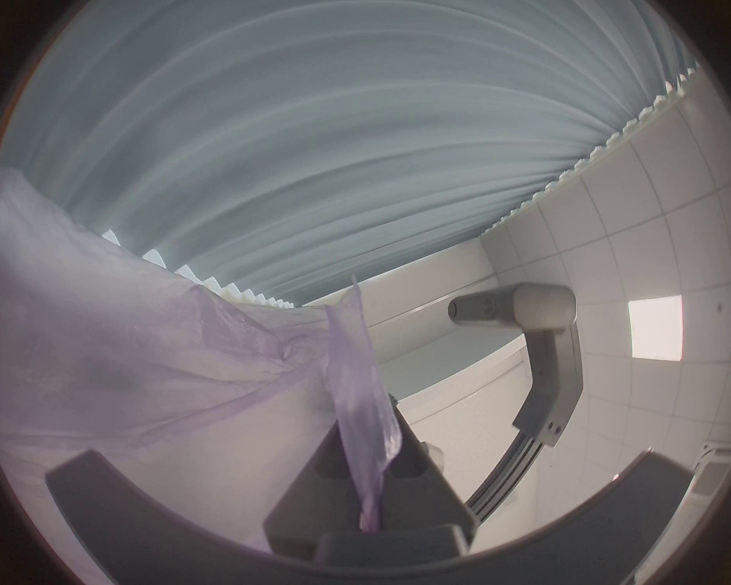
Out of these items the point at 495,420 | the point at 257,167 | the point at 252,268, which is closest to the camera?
the point at 257,167

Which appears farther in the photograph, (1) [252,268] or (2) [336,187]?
(1) [252,268]

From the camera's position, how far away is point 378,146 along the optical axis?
1.654 feet

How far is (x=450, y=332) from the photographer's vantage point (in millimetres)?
2448

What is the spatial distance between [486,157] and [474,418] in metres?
2.94

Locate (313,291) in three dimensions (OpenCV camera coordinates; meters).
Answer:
(-0.535, -0.008, 2.062)

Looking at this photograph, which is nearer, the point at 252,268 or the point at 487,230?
the point at 252,268

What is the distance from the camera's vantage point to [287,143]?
421mm

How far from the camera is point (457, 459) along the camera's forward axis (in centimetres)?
221.1

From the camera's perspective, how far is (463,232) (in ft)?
6.40

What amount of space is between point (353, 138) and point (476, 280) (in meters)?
2.52

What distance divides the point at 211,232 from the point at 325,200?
1.421 ft

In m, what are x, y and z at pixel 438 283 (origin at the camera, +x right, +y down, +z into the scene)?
(0.922, -0.119, 2.482)

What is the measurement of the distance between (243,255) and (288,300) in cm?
127.1

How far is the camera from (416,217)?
3.847 feet

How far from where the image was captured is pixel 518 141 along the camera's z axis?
612 millimetres

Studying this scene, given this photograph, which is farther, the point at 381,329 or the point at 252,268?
the point at 381,329

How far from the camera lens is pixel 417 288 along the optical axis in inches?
97.78

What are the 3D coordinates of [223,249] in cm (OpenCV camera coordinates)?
(-59.5, -18.1, 73.4)

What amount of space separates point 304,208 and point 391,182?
13.48 inches

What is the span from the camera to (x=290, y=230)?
816mm

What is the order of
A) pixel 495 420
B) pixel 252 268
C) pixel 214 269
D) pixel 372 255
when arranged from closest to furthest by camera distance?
1. pixel 214 269
2. pixel 252 268
3. pixel 372 255
4. pixel 495 420

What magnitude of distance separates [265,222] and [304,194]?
0.17 m
